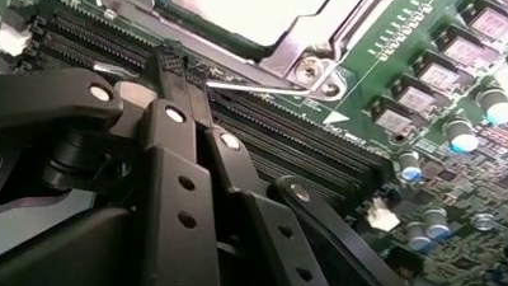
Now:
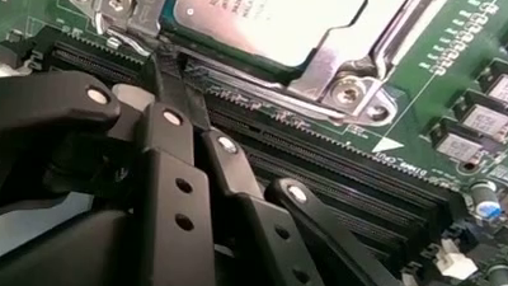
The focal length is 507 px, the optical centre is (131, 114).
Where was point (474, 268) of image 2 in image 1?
[396, 222]
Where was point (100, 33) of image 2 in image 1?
[99, 5]
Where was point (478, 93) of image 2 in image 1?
[411, 77]
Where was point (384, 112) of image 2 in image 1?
[335, 89]
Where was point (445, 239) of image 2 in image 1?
[375, 197]
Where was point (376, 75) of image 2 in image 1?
[333, 58]
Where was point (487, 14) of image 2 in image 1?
[423, 13]
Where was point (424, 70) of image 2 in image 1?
[371, 56]
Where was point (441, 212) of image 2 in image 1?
[374, 176]
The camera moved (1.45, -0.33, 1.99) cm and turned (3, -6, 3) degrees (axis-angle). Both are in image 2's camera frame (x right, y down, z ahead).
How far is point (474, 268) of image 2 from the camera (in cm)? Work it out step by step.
In image 1: (396, 222)
Lens distortion: too large to triangulate
Estimated depth ≈ 14.8 cm
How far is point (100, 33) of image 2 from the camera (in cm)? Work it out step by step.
In image 1: (99, 5)
Lens distortion: small
Corrected for the turn = (99, 5) rotated by (-3, 6, -3) degrees = (147, 33)
Parallax in x = 147 - 100 = 47 px
Pixels from centre = 147 - 131 = 16 px
Depth = (focal length × move right - pixels from centre × move ahead) / parallax = (507 × 1.45 - 16 × 1.99) / 47 = (735.15 - 31.84) / 47 = 703.31 / 47 = 15.0 cm
